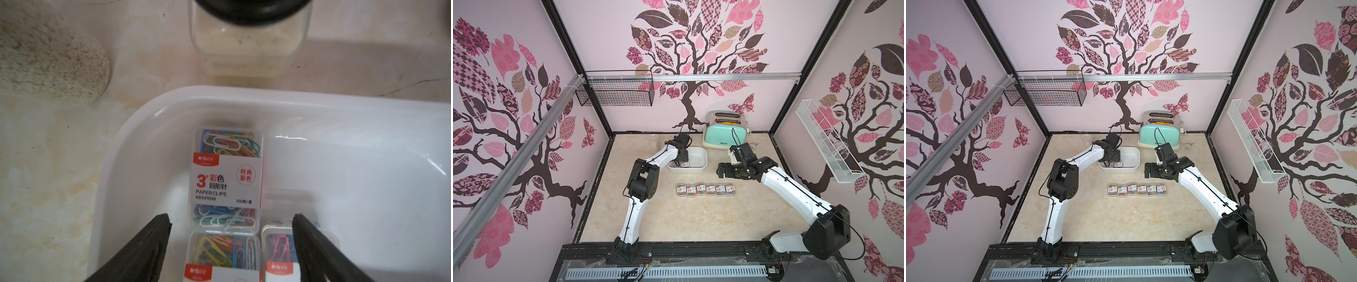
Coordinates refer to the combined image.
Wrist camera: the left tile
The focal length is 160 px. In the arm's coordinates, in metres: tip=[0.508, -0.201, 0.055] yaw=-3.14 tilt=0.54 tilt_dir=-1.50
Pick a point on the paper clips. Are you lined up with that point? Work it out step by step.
Paper clips: at (227, 180)
Going straight down, the gripper lands at: (227, 216)
Error right in the picture ≈ 0.000 m
Error up in the picture ≈ 0.023 m
Picture right, in the arm's axes = (cos(yaw), sin(yaw)) = (cos(-3.14), sin(-3.14)) = (-1.000, -0.002)
Picture up, in the arm's axes = (-sin(yaw), cos(yaw)) = (0.002, -1.000)
Move = error right · picture right + error up · picture up = 0.000 · (-1.000, -0.002) + 0.023 · (0.002, -1.000) = (0.000, -0.023) m
Target = tip + move = (0.508, -0.201) + (0.000, -0.023) = (0.508, -0.224) m
Distance to move = √(0.000² + (-0.023)²) = 0.023 m
Lined up (within 0.02 m)? 0.023 ≥ 0.02, so no
